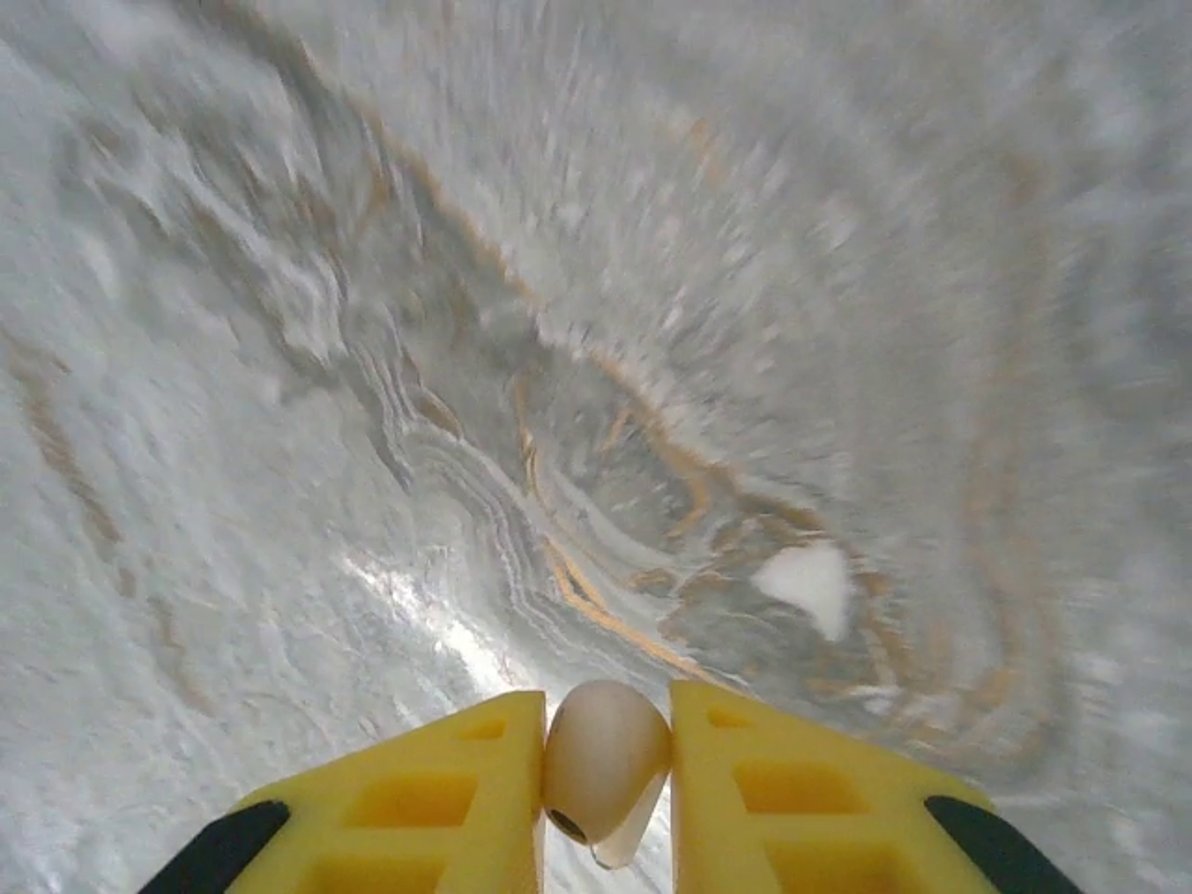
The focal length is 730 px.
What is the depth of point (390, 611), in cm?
18.1
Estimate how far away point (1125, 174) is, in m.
0.136
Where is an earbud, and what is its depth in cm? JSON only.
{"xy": [606, 762], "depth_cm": 8.2}
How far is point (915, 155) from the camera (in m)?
0.144
